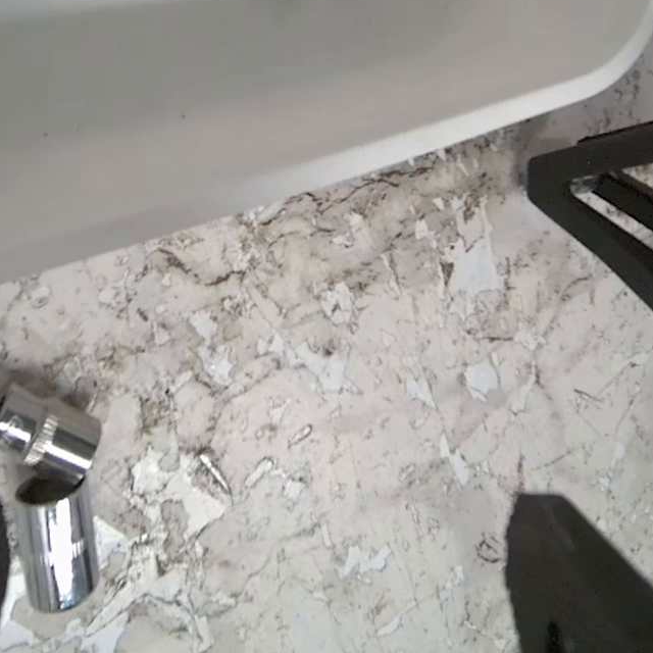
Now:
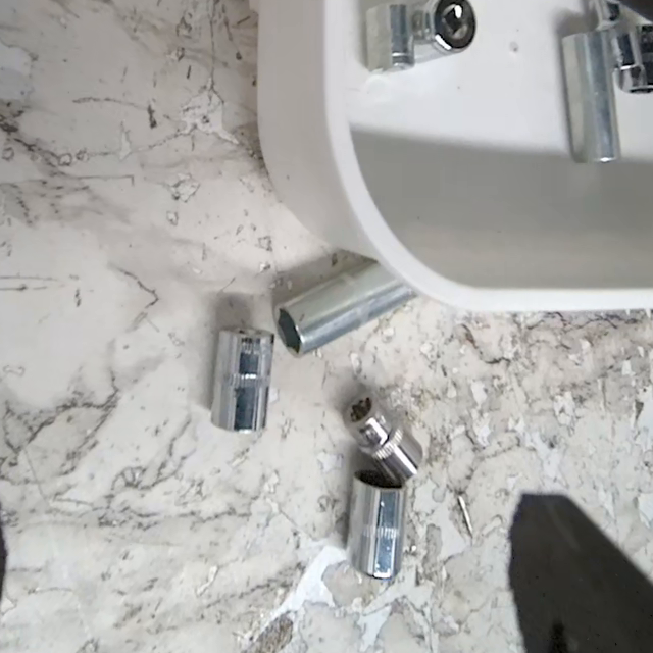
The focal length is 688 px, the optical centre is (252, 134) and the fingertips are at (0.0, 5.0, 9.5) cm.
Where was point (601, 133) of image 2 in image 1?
out of view
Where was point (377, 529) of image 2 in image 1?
[47, 555]
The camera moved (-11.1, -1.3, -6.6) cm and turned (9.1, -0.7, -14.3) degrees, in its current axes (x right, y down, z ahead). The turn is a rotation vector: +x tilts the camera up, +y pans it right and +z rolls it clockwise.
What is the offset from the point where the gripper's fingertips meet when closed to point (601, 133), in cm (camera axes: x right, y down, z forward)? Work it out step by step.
Match in image 1: out of view, so can't triangulate
Estimated depth ≈ 26.7 cm
Right of the camera = (x − centre x) × depth / focal length = (601 − 252) × 26.7 / 688 = 13.5 cm
Down from the camera = (y − centre y) × depth / focal length = (133 − 134) × 26.7 / 688 = 0.0 cm
Offset = (right, down, depth) − fingertips = (13.5, 0.0, 26.7) − (0.0, 5.0, 9.5) = (13.5, -5.0, 17.2) cm
Between the fingers? no
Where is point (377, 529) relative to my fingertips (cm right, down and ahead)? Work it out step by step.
Match in image 1: (47, 555)
Lens distortion: small
Corrected for the turn = (47, 555) rotated by (-9.1, 0.7, 14.3) degrees = (-89, 645)
Disparity in x = -89 − 377 = -466 px
Pixels from centre = -89 − 252 = -341 px
Depth = (focal length × move right − pixels from centre × move ahead) / disparity = (688 × (-11.1) − (-341) × (-6.6)) / (-466) = (-7636.8 − 2250.6) / (-466) = -9887.4 / (-466) = 21.2 cm
Right of the camera ≈ 3.8 cm
Down from the camera ≈ 11.4 cm
Offset = (right, down, depth) − fingertips = (3.8, 11.4, 21.2) − (0.0, 5.0, 9.5) = (3.8, 6.4, 11.7) cm
Between the fingers? no
